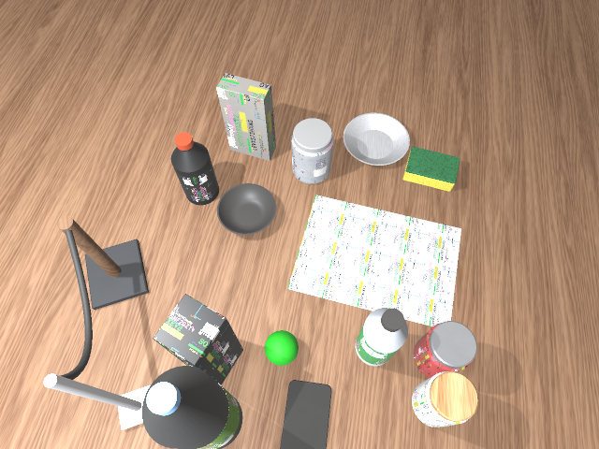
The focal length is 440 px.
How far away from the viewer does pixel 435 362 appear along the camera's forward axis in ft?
2.169

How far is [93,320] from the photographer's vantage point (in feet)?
2.572

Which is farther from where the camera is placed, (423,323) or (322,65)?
(322,65)

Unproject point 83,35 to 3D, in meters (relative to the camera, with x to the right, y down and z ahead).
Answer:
(-0.553, -0.485, 1.126)

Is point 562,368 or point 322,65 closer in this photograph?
point 562,368

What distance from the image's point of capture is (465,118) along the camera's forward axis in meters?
0.998

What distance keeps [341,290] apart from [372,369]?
0.488 feet

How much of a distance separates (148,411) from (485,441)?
0.526m

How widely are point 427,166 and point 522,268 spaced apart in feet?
0.871

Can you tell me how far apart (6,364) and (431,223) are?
2.657ft

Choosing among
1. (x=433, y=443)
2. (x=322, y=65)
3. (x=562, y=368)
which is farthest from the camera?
(x=322, y=65)

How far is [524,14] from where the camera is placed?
116.2cm

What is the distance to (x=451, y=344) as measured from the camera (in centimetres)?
65.5

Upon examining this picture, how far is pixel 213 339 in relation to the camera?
1.883 feet

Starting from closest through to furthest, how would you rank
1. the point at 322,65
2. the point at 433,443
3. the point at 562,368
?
the point at 433,443 < the point at 562,368 < the point at 322,65

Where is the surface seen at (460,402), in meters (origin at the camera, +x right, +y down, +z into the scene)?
(0.224, 0.248, 0.612)

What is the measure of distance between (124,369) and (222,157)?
460 millimetres

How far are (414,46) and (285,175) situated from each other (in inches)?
19.76

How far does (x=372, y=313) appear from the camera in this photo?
657 mm

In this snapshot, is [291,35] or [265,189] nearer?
[265,189]

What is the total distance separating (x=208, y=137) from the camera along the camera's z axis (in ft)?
3.196

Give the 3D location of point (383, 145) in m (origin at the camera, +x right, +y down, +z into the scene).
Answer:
(0.182, -0.172, 0.958)

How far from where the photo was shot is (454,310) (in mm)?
792
